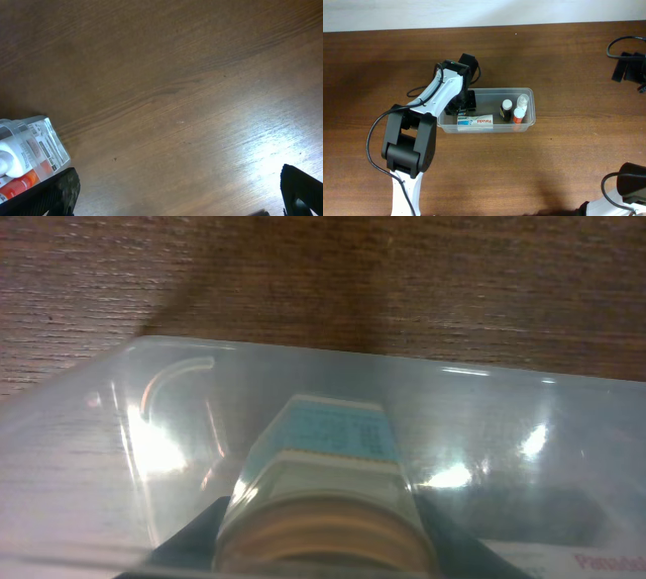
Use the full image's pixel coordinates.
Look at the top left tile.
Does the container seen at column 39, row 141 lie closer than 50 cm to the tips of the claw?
yes
